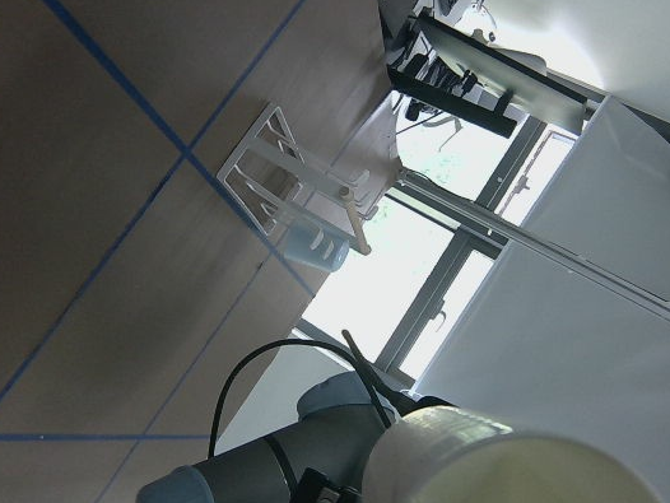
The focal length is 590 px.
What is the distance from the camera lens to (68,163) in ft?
1.816

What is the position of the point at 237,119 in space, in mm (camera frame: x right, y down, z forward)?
(-126, -171, 761)

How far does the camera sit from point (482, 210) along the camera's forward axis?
56.20 inches

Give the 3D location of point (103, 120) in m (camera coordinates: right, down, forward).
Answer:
(-0.222, -0.126, 0.564)

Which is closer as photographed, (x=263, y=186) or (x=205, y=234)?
(x=205, y=234)

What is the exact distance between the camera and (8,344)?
23.99 inches

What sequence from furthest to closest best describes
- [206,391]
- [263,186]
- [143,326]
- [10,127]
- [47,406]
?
[206,391]
[263,186]
[143,326]
[47,406]
[10,127]

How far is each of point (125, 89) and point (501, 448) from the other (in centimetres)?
50.1

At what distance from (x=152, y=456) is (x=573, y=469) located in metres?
1.021

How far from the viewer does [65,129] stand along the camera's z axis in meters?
0.530

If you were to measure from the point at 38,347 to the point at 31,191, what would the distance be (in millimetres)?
210

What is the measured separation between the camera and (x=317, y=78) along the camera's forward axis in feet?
2.925

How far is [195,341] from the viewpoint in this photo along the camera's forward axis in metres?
0.999

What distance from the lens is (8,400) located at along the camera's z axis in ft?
2.154

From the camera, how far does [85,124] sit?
0.547 m

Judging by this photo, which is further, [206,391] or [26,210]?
[206,391]

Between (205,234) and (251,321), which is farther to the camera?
(251,321)

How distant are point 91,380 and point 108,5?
1.601 feet

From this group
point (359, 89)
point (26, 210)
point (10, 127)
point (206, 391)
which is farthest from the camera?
point (206, 391)

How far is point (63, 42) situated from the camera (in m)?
0.482

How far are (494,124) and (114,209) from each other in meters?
0.844

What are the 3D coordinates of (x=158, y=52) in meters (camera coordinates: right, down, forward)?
(-0.175, -0.197, 0.582)

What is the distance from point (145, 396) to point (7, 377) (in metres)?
0.326
